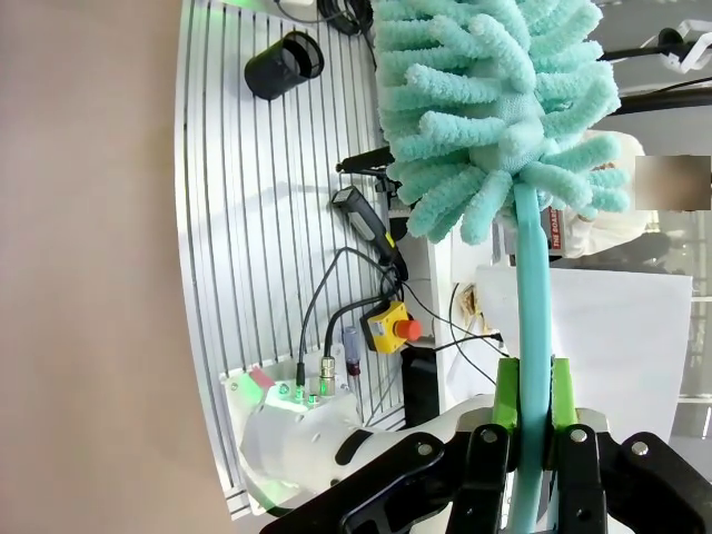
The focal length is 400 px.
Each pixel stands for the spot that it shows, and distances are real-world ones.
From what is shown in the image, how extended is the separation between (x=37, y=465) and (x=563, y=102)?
42.5cm

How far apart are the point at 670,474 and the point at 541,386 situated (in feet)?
0.164

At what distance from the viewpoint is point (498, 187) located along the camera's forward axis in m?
0.120

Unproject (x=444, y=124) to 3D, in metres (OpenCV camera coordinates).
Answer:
(0.025, -0.050, 0.115)

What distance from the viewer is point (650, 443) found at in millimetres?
88

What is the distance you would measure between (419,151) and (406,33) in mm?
45

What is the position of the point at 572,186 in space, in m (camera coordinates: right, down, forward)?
(0.064, -0.031, 0.110)

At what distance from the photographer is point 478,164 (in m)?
0.127

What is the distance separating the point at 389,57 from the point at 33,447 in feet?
1.230

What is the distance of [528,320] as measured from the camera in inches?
4.69

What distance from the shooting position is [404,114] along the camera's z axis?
135 millimetres

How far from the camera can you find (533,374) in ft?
0.379

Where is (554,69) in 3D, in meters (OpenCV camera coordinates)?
(0.069, -0.079, 0.120)

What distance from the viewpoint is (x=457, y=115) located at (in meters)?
0.128

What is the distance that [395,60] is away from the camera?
0.127 meters

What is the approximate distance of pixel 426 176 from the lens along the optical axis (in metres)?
0.140
